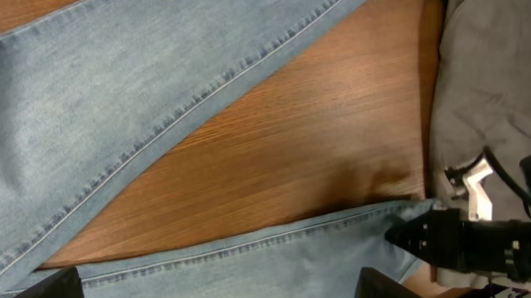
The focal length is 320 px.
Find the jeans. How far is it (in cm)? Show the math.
Location: (48, 111)
Edge pixels: (25, 25), (143, 169)
Span in pixels = √((143 − 25)² + (169 − 25)²) = 186 px
Real span ≈ 18.4 cm
Distance = focal length × real span / span in pixels = 320 × 18.4 / 186 = 31.7 cm
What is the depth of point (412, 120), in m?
0.446
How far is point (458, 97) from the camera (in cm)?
42.7
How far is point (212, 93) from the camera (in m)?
0.370
